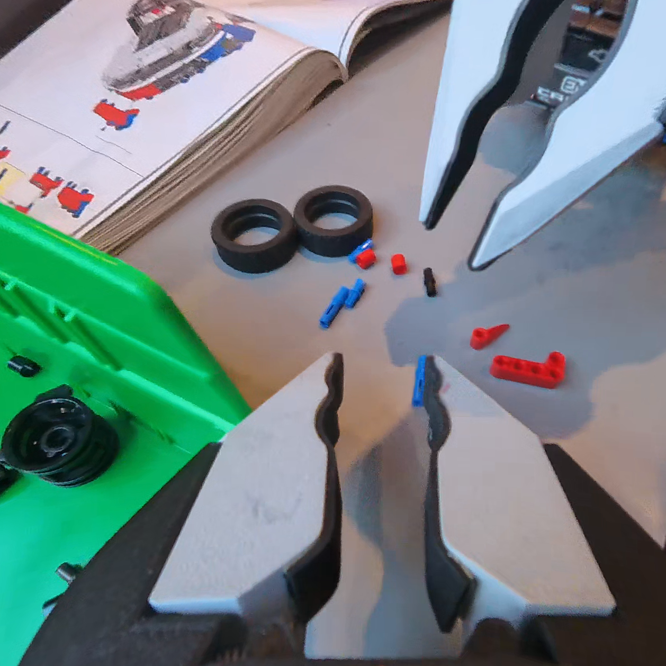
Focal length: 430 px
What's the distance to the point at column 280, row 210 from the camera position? 24.6 centimeters.
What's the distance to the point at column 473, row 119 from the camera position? 14.3 centimeters.
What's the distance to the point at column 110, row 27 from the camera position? 35.2 centimeters.
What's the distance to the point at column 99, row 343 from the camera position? 13.1 centimeters.
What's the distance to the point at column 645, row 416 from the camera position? 16.6 centimeters.
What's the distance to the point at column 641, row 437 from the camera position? 16.1 centimeters.
